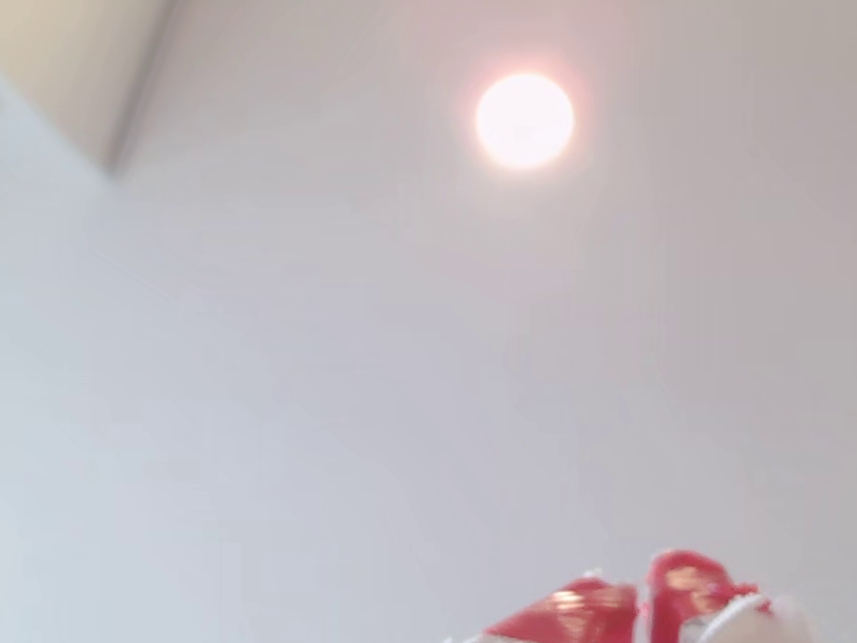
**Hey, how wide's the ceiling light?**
6.8 cm

